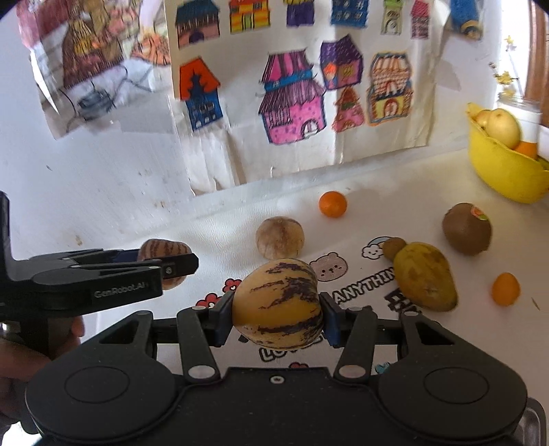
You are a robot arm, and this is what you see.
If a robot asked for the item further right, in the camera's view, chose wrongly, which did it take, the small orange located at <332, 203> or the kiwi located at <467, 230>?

the small orange

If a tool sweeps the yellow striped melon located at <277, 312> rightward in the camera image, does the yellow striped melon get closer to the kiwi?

yes

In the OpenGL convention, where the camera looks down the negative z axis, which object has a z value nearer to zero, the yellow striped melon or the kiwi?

the yellow striped melon

